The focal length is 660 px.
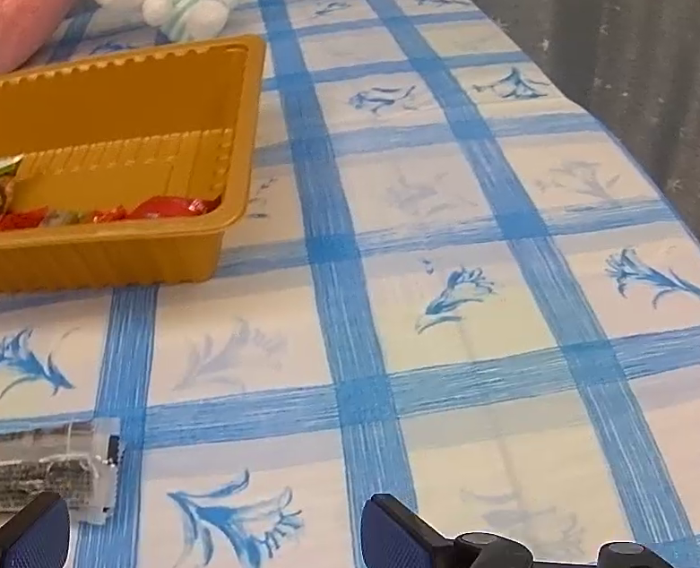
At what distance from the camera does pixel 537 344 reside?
331 millimetres

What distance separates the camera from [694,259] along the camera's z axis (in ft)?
1.218

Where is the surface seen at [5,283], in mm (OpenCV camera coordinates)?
(-204, -3, 364)

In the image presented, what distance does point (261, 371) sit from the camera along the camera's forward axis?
12.76 inches

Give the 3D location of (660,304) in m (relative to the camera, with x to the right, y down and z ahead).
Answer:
(0.175, 0.008, 0.347)

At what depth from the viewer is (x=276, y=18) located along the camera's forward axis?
2.204ft

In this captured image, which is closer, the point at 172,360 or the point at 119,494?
the point at 119,494

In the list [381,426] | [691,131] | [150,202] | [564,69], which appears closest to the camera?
[381,426]

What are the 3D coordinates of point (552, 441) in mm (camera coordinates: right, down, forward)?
(93, 68, 288)

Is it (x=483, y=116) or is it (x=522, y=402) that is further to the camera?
(x=483, y=116)

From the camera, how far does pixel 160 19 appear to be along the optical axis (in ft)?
1.884

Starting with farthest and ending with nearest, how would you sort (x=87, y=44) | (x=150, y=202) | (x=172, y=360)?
(x=87, y=44) → (x=150, y=202) → (x=172, y=360)

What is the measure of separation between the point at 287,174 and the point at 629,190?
9.20 inches

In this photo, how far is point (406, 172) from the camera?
0.443m

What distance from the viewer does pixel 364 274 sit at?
373 mm

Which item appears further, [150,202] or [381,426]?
[150,202]

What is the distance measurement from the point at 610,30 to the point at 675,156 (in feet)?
0.906

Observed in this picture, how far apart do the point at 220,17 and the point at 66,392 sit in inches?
15.58

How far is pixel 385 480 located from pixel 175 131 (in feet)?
1.056

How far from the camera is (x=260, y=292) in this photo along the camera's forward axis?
0.366 meters

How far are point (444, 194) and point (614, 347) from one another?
0.151m

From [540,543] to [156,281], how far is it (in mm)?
248

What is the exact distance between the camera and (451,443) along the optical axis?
0.951 ft
